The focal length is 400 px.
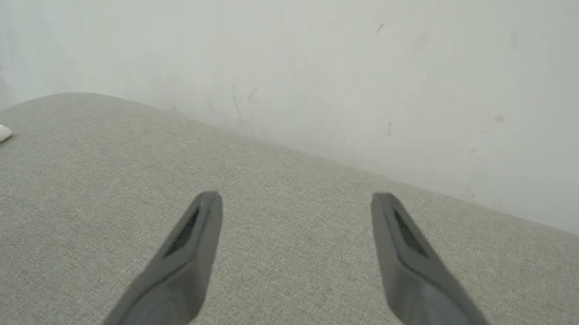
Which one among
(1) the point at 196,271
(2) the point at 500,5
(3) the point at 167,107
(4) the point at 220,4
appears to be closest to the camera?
(1) the point at 196,271

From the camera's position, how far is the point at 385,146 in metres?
0.539

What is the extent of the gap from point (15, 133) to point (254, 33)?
0.331m

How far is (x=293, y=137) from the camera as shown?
62.2 cm

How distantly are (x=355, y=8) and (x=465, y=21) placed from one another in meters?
0.128

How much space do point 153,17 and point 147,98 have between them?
6.96 inches

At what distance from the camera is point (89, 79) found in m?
0.865

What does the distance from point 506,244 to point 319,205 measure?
0.159 metres

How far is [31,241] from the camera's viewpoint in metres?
0.304

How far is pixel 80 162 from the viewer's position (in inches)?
16.11

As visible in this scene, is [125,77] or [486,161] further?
[125,77]

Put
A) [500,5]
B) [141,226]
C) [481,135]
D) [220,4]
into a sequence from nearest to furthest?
1. [141,226]
2. [500,5]
3. [481,135]
4. [220,4]

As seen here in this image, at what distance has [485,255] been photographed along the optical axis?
12.13 inches

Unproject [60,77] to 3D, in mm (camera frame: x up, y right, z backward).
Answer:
(201, -539, -926)

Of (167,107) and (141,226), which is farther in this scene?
(167,107)

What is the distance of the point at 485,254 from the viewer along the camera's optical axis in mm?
310

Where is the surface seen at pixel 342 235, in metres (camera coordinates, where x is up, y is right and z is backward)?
(-0.059, 0.043, -0.321)

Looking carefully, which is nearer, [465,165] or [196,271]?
[196,271]

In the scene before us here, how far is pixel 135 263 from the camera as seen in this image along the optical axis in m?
0.285

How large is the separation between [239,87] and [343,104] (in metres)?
0.187

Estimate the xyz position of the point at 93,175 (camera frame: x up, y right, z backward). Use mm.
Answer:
(-13, -190, -386)

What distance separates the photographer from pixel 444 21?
0.418m

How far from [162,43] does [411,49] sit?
43.9 centimetres
